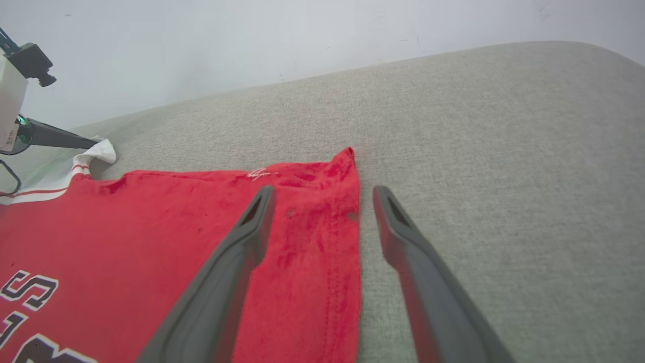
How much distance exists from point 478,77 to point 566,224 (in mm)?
173

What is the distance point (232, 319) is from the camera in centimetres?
6.4

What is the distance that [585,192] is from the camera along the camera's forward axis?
0.458 ft

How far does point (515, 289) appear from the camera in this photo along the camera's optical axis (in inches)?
4.58

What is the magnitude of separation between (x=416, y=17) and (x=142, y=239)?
49.4 cm

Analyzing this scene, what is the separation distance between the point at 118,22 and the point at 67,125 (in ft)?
1.327

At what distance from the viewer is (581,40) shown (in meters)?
0.403

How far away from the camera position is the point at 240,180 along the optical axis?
188 millimetres

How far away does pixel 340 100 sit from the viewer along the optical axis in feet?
0.869

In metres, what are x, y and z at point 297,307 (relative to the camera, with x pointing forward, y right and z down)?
(0.129, -0.013, 0.067)

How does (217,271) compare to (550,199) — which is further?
(550,199)

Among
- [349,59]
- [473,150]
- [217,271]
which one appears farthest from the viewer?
[349,59]

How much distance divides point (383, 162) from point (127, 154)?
0.298 metres

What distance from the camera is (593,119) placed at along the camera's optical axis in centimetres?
17.6

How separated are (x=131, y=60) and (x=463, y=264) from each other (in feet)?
2.230

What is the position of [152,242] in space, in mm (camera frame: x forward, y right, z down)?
(178, -124, 46)

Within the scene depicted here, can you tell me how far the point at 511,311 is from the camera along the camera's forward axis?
0.111m

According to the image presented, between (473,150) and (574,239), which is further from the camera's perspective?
(473,150)

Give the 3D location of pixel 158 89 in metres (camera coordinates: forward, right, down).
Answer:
(0.551, -0.371, -0.207)

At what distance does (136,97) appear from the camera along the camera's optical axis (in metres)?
0.570

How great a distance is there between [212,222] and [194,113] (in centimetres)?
22.6

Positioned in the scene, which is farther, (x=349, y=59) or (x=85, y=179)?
(x=349, y=59)

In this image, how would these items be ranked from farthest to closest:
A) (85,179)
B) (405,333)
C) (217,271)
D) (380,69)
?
(380,69) → (85,179) → (405,333) → (217,271)
